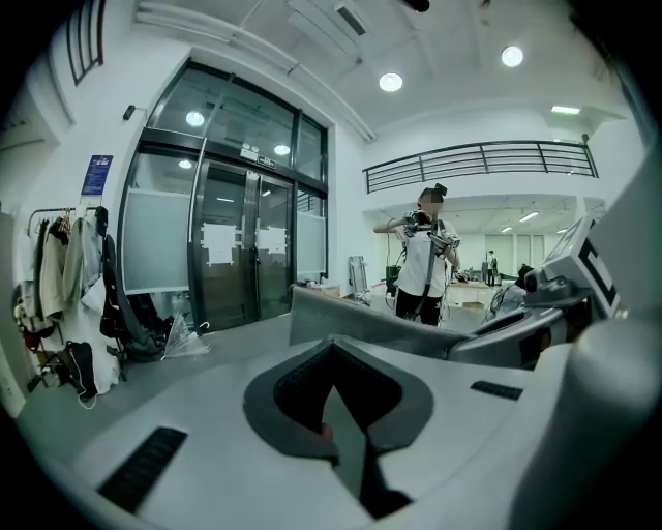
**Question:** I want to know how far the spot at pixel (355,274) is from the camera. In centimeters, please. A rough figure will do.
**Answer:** 376 cm

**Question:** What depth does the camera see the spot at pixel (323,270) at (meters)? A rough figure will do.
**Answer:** 3.59 m

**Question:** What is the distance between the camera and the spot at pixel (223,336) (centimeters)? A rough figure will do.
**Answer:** 174 cm

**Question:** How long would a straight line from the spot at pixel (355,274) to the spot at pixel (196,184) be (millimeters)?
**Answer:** 3511 mm

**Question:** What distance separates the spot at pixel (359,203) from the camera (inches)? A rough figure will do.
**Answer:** 161 in

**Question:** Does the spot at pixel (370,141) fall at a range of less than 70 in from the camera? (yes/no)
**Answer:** no

